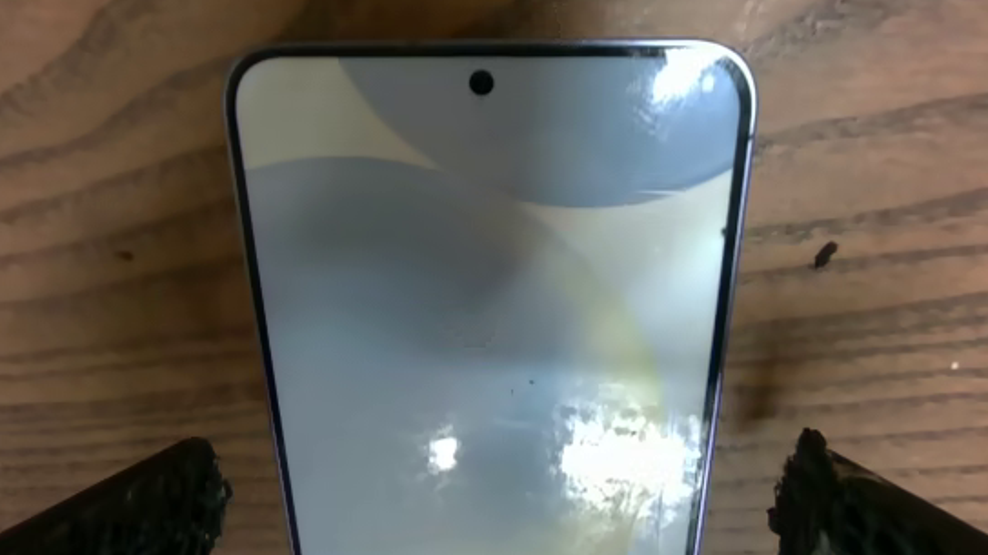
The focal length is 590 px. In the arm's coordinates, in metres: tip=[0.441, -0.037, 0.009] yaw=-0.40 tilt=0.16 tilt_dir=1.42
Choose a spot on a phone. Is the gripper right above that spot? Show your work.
Phone: pixel (495, 301)
Where the gripper would land: (508, 453)
Gap right in the picture ≈ -0.002 m
Gap up in the picture ≈ 0.027 m
Picture right, in the arm's axes = (cos(yaw), sin(yaw)) = (cos(-0.40), sin(-0.40)) = (0.921, -0.389)
Picture up, in the arm's axes = (-sin(yaw), cos(yaw)) = (0.389, 0.921)
Move = gap right × picture right + gap up × picture up = -0.002 × (0.921, -0.389) + 0.027 × (0.389, 0.921) = (0.009, 0.026) m
Goal = tip + move = (0.441, -0.037) + (0.009, 0.026) = (0.450, -0.011) m
Distance to move = √(0.009² + 0.026²) = 0.028 m
Lined up (within 0.02 m)? 0.028 ≥ 0.02, so no
